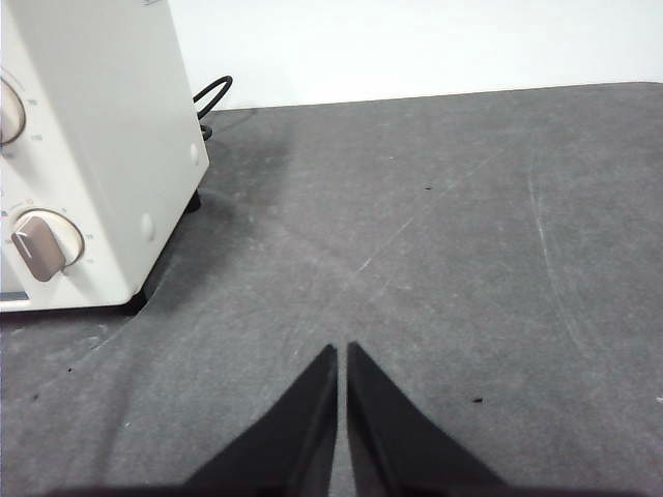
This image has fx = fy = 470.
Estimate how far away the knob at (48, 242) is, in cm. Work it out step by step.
Actual span ≈ 3.4 cm
Edges: (27, 213), (65, 266)
Span in the image = √((65 − 27)² + (266 − 213)²) = 65 px
Distance from the camera = focal length × actual span / span in the image = 470 × 3.4 / 65 = 24.6 cm
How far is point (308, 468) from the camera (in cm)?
7.7
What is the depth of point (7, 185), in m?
0.242
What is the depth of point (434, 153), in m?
0.512
